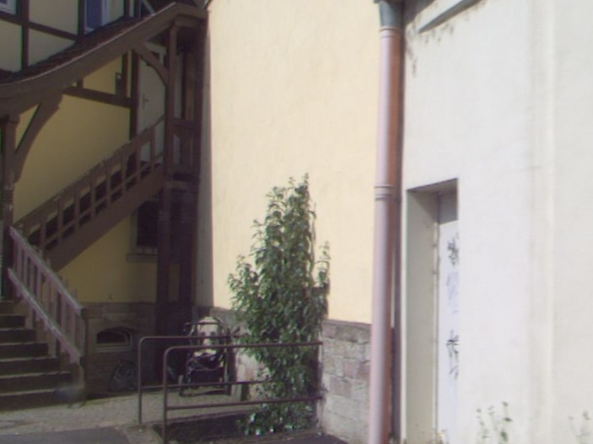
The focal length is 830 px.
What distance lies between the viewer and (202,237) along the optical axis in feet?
50.1

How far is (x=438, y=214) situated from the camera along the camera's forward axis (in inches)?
262

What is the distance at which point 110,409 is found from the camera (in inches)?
419

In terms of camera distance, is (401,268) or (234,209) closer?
(401,268)

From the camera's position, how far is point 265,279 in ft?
33.4

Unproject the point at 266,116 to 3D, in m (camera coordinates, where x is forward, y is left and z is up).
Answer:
(11.26, 0.34, 1.32)

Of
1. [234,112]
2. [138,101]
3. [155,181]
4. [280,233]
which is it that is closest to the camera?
[280,233]

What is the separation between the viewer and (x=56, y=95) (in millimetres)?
13570

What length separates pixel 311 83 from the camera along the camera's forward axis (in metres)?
9.32

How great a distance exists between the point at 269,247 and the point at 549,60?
5216 millimetres

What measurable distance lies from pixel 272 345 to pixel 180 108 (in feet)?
30.0

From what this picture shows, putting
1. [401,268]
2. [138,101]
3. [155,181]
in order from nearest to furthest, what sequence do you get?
[401,268] → [155,181] → [138,101]

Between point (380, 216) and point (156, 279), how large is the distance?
10069mm

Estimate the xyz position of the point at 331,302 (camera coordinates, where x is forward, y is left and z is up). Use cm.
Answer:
(836, -36, -76)

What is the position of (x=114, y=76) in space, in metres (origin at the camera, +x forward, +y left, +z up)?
(15.64, 3.03, 2.42)

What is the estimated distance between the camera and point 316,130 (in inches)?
356

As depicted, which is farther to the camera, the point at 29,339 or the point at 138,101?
the point at 138,101

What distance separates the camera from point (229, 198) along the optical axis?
13.3 m

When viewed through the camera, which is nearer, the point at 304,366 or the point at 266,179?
the point at 304,366

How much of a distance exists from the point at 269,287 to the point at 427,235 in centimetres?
291

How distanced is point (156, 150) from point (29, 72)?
2119 millimetres

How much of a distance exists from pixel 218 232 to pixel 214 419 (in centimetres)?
483

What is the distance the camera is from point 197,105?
16.5 m
